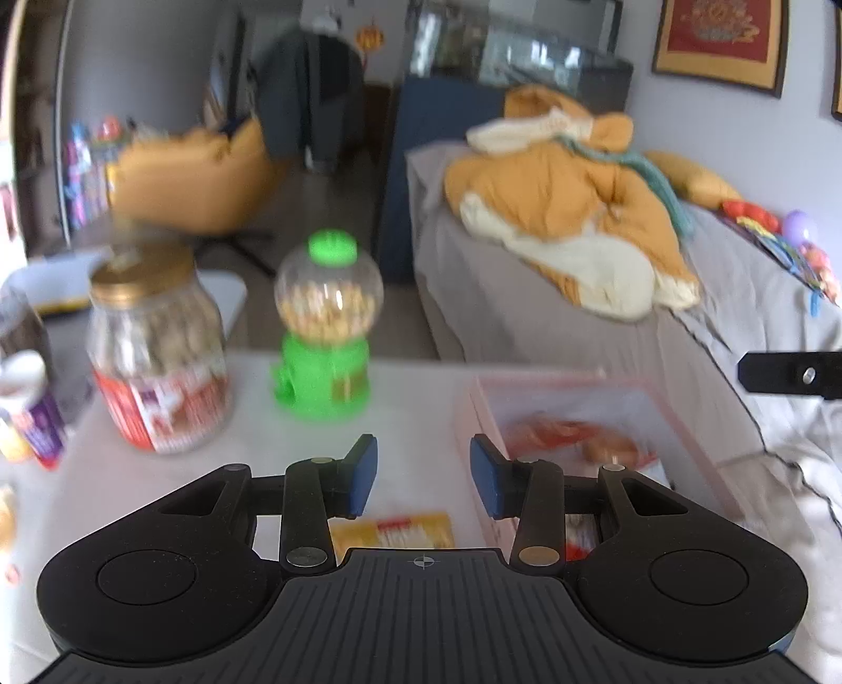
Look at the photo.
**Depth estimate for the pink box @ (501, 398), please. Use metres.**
0.320m or so.

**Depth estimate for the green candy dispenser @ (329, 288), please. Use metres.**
0.283m or so.

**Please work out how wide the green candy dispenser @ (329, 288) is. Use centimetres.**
Looks like 6.9cm.

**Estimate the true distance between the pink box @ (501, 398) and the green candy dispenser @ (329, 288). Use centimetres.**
Just about 16.3cm.

